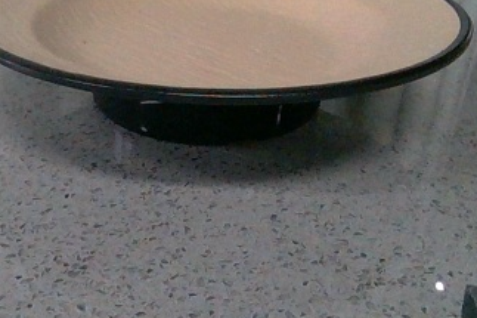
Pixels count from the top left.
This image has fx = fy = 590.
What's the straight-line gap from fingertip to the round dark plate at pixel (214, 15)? around 10 in
